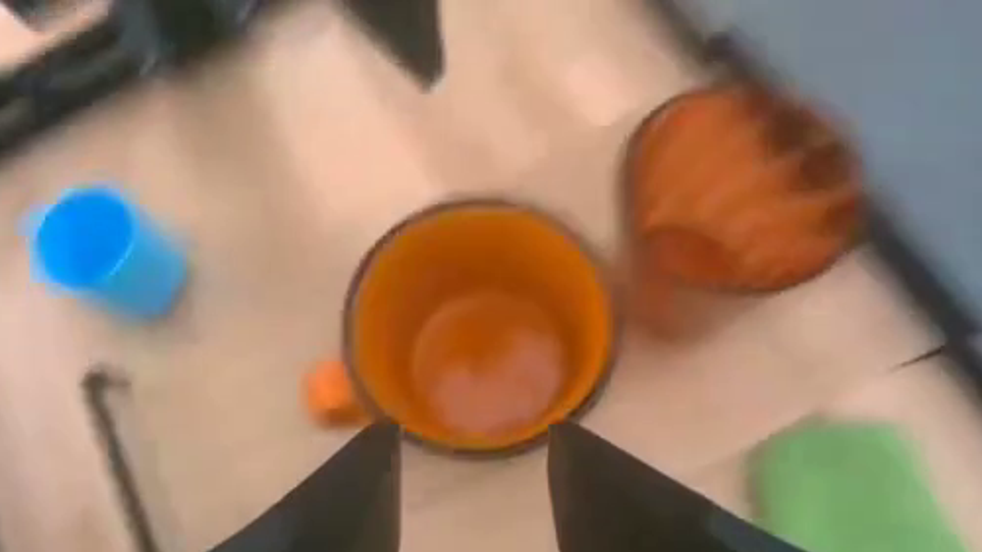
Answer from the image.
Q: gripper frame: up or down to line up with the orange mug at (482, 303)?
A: Down
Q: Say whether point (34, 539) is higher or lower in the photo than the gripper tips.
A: Lower
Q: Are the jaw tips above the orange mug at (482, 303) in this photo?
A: No
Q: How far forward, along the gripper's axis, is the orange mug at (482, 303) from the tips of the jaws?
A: About 23.2 cm
